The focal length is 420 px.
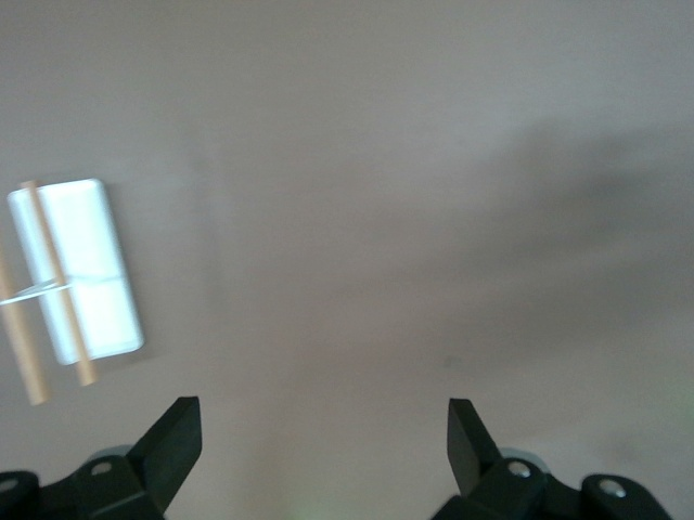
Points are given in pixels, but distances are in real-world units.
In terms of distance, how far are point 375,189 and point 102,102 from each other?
382mm

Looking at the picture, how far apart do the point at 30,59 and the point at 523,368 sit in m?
0.835

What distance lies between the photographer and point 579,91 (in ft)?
2.114

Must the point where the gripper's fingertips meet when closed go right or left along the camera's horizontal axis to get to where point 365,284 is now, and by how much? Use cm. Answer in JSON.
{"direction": "right", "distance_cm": 3.4}

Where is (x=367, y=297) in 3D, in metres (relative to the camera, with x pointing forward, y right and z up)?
(0.641, 0.025, -0.050)

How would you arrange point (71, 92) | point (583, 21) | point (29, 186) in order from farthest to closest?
point (583, 21), point (71, 92), point (29, 186)

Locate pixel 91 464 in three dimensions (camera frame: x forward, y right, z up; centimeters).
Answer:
(10.6, -6.6, -5.1)

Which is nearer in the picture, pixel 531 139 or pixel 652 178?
pixel 531 139

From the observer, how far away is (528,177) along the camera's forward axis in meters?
0.653

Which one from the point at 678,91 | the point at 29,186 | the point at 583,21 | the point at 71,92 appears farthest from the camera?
the point at 678,91

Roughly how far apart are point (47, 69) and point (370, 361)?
0.589 metres

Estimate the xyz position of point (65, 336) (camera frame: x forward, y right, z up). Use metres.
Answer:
(0.575, -0.393, -0.099)

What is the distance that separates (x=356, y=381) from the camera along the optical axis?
0.659 m

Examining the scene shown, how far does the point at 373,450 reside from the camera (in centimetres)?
68.2

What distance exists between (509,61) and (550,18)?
8.9cm

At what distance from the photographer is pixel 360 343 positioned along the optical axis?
65.0 centimetres

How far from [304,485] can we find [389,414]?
0.179 metres

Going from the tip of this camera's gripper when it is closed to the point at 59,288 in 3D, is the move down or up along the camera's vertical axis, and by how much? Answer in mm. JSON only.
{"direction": "up", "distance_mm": 35}

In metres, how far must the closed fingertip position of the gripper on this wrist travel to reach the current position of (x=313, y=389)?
0.505

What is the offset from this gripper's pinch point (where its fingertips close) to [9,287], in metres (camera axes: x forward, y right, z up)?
(0.279, -0.353, 0.038)

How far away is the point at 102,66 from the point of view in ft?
1.762

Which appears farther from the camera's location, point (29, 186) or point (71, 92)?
point (71, 92)

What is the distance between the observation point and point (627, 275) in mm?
708

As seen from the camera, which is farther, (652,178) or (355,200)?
(652,178)

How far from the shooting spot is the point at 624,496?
9.2 centimetres

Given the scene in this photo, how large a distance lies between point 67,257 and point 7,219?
87 mm

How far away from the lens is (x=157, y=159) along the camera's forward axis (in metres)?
0.565
